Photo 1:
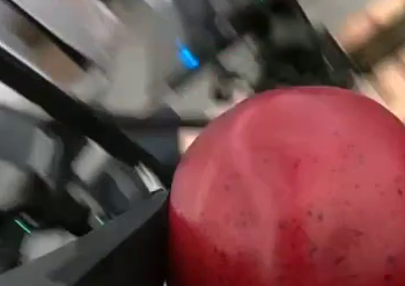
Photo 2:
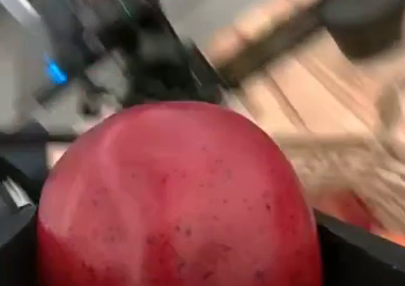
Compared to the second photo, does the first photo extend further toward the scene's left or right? left
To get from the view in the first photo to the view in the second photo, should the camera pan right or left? right
